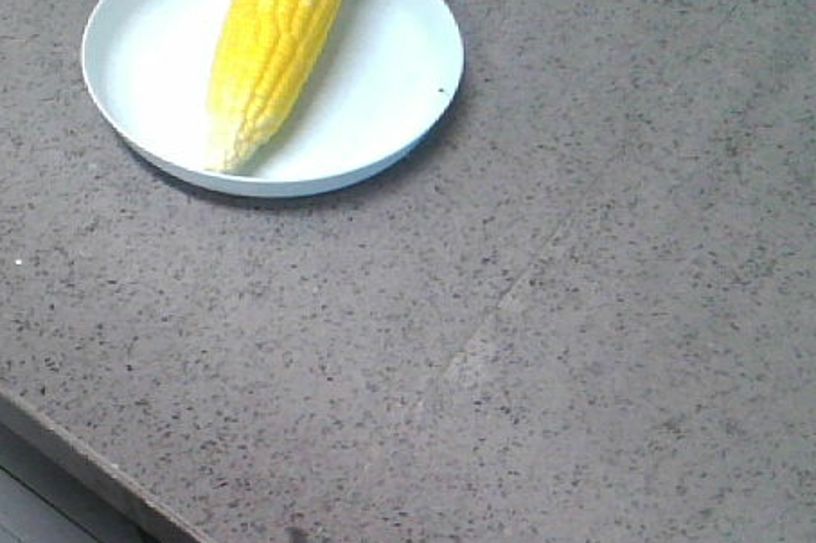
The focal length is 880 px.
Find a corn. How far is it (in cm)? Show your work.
Pixel: (281, 17)
Endpoints: (218, 49), (305, 83)
Apparent span = √((305 - 218)² + (83 - 49)²) = 93 px
Actual span ≈ 4.2 cm
Depth = focal length × actual span / apparent span = 880 × 4.2 / 93 = 39.7 cm
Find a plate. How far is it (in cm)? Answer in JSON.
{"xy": [385, 76], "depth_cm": 44.5}
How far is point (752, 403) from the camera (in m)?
0.35
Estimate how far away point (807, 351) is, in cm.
36.5
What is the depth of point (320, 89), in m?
0.44
